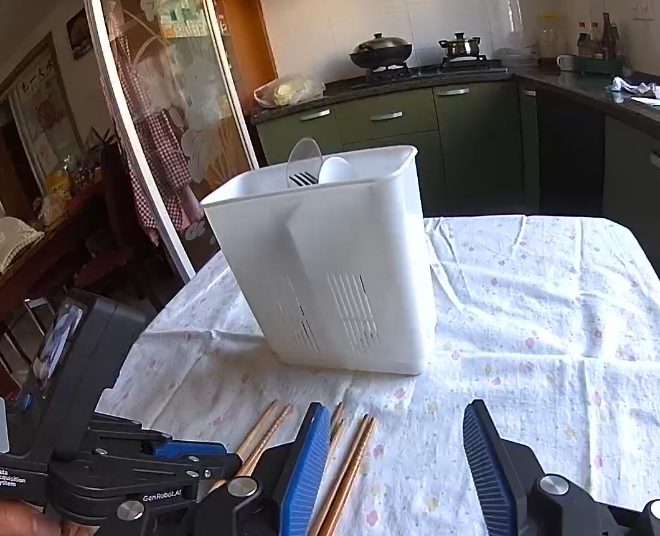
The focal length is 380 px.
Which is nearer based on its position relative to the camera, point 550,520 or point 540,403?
point 550,520

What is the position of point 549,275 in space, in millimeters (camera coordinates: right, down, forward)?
(212, 3, 331)

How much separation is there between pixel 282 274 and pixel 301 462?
18.1 cm

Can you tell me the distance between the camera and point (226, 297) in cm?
46.9

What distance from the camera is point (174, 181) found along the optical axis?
49.74 inches

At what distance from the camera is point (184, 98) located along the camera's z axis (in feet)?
4.34

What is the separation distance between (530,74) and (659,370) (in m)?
1.62

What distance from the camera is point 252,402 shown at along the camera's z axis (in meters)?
0.30

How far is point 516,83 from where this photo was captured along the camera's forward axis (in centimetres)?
147.4

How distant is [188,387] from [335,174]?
0.24 meters

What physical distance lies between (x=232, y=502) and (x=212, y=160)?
158.9 centimetres

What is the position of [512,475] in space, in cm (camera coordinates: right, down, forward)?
(4.0, 4.6, 7.0)

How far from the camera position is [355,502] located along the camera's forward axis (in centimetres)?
20.1

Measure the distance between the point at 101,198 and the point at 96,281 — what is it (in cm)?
51.7

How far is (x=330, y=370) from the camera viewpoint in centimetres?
30.4

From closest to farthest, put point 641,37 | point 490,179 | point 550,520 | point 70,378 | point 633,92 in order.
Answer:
point 550,520
point 70,378
point 633,92
point 641,37
point 490,179

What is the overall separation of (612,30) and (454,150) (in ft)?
3.39

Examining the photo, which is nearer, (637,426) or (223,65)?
(637,426)

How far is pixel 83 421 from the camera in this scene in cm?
14.0

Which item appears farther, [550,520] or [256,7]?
[256,7]

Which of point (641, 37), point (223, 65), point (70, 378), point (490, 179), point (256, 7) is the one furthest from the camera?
point (256, 7)

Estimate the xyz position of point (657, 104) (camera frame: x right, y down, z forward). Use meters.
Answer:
(0.783, -0.462, 0.636)

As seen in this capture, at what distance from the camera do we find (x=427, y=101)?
163.4cm
